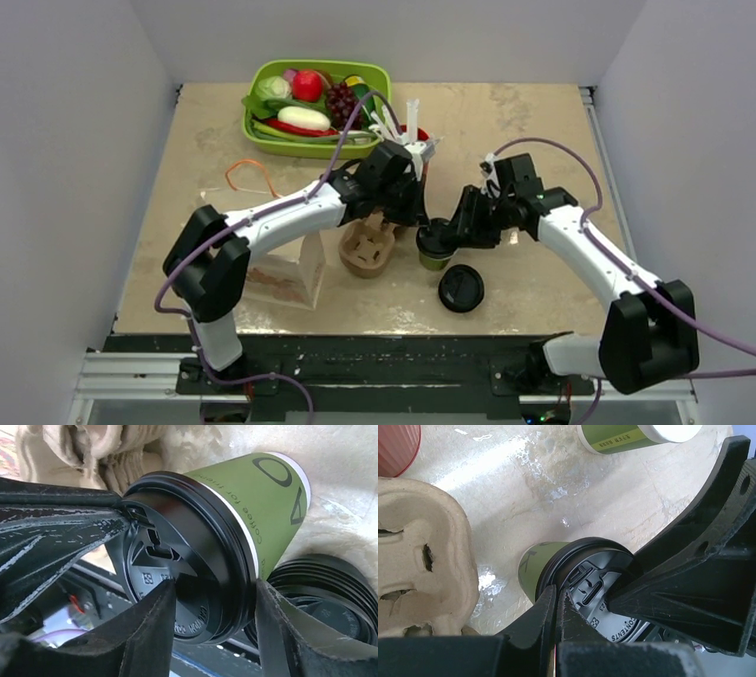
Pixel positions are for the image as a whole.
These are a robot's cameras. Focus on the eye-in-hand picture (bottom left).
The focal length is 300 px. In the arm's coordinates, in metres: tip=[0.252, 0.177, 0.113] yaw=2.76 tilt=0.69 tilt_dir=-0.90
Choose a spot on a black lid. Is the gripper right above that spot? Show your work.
Black lid: pixel (183, 563)
Spot straight below the gripper: (216, 585)
Gap right in the picture ≈ -0.007 m
Gap up in the picture ≈ 0.019 m
Picture right, in the arm's axes = (cos(yaw), sin(yaw)) = (cos(2.76), sin(2.76)) = (-0.928, 0.372)
Picture up, in the arm's axes = (-sin(yaw), cos(yaw)) = (-0.372, -0.928)
Move = gap right × picture right + gap up × picture up = -0.007 × (-0.928, 0.372) + 0.019 × (-0.372, -0.928) = (-0.001, -0.020) m
Target = tip + move = (0.252, 0.177) + (-0.001, -0.020) = (0.251, 0.157) m
Distance to move = √((-0.001)² + (-0.020)²) = 0.02002 m
Lined up (within 0.02 m)? 0.02002 ≥ 0.02, so no
